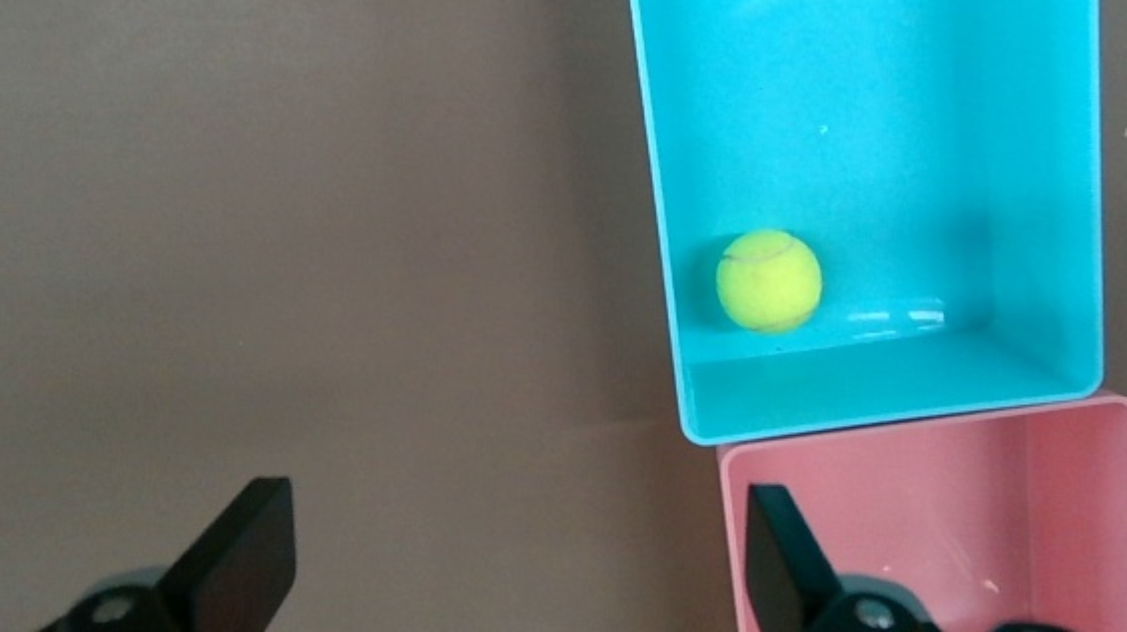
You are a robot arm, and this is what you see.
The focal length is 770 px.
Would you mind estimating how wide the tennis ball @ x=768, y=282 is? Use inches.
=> Approximately 2.6 inches.
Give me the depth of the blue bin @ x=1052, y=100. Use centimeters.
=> Approximately 44.3 centimeters.
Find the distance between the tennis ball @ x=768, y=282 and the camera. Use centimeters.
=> Approximately 47.6 centimeters.
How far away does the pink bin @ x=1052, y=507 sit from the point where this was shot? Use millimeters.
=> Approximately 522 millimeters.
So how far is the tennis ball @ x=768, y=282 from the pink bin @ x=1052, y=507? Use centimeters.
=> Approximately 26.4 centimeters.
